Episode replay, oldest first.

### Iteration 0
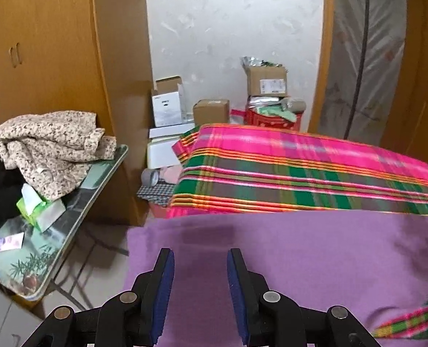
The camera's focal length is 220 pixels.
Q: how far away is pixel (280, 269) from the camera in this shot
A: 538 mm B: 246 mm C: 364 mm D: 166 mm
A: B: 246 mm
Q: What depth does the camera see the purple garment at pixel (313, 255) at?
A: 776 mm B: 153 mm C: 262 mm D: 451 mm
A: C: 262 mm

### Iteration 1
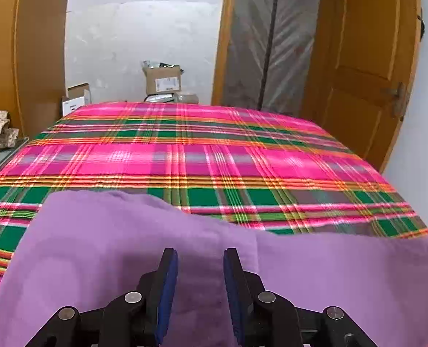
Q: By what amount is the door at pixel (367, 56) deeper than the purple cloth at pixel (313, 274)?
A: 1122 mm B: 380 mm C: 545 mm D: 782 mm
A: D: 782 mm
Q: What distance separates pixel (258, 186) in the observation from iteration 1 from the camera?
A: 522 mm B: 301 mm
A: B: 301 mm
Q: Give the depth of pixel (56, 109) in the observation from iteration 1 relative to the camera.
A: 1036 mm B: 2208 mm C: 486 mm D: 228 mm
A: A: 1036 mm
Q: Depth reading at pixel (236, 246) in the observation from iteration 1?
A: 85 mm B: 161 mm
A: B: 161 mm
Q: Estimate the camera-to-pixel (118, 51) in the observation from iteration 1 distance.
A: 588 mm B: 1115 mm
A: B: 1115 mm
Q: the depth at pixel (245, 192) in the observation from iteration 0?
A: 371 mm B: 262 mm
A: A: 371 mm
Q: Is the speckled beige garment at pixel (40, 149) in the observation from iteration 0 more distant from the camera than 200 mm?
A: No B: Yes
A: B: Yes
